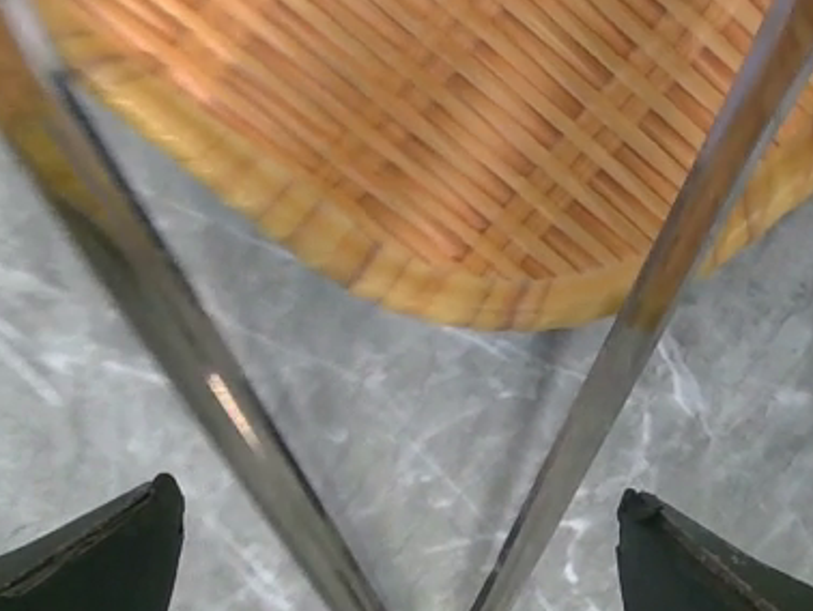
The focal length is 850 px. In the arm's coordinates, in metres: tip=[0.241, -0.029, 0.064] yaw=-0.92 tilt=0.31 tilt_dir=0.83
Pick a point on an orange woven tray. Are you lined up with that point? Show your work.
Orange woven tray: at (450, 87)
Where the gripper would land: (424, 342)
Gap right in the image ≈ 0.007 m
Gap up in the image ≈ 0.062 m
Image right, in the arm's axes = (cos(yaw), sin(yaw)) = (cos(-0.92), sin(-0.92)) = (0.606, -0.796)
Image up, in the arm's axes = (-sin(yaw), cos(yaw)) = (0.796, 0.606)
Move = gap right · image right + gap up · image up = 0.007 · (0.606, -0.796) + 0.062 · (0.796, 0.606) = (0.054, 0.032) m
Goal = tip + move = (0.241, -0.029) + (0.054, 0.032) = (0.295, 0.003) m
Length of the move = √(0.054² + 0.032²) = 0.063 m
Lined up (within 0.02 m)? 0.063 ≥ 0.02, so no
